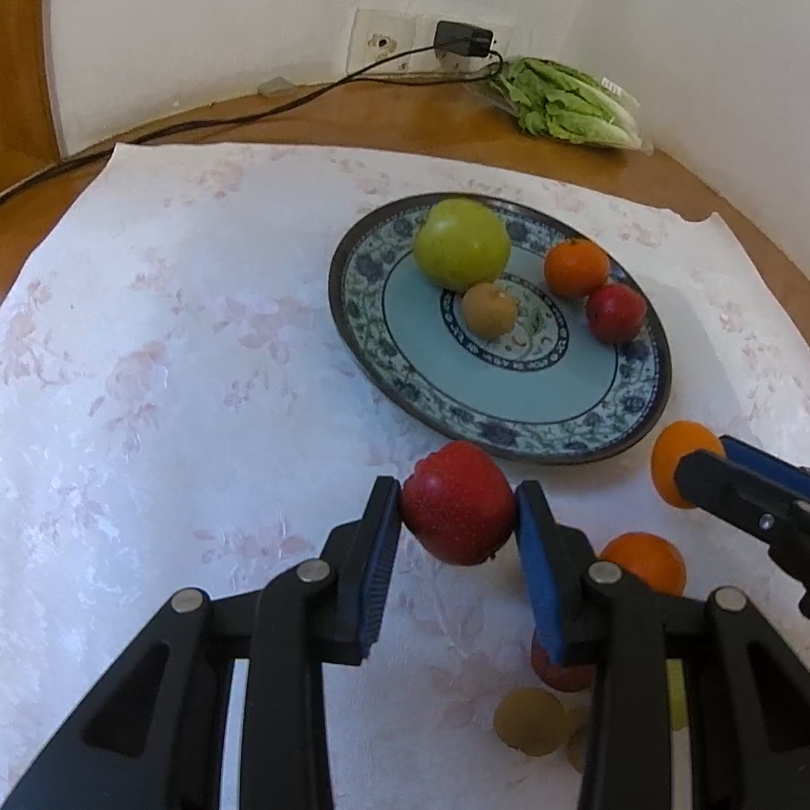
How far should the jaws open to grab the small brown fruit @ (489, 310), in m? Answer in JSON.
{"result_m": 0.026}
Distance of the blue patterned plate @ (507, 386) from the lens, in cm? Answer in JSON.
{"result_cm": 18.2}
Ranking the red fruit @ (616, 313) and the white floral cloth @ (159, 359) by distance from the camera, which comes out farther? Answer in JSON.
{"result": "red fruit"}
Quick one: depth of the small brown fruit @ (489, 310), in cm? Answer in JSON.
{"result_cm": 17.8}
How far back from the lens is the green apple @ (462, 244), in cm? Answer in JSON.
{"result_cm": 18.0}
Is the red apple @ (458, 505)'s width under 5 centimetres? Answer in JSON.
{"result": true}
